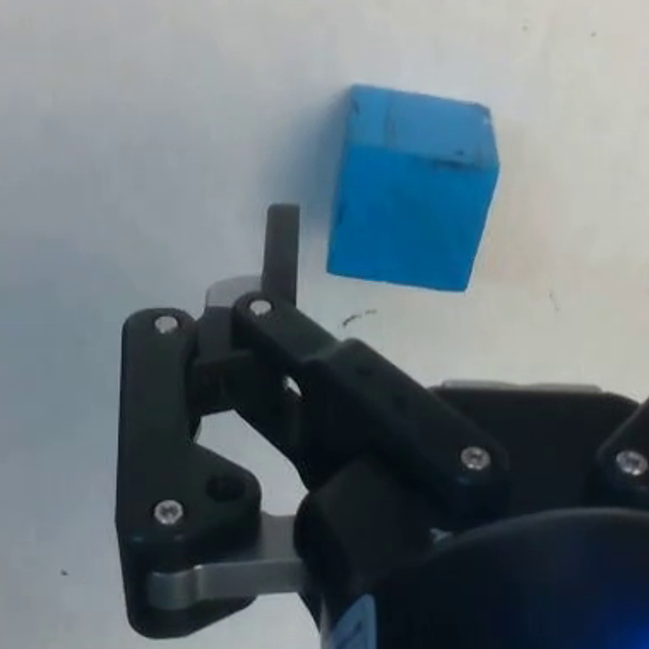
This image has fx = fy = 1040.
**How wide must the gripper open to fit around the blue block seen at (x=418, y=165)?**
0.049 m

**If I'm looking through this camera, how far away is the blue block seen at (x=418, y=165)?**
0.329 m

